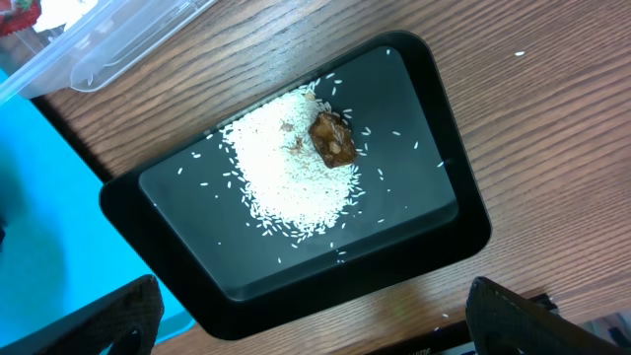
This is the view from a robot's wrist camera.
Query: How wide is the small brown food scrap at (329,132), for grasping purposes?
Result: around 2.8 cm
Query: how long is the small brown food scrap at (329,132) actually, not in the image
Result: around 4.3 cm
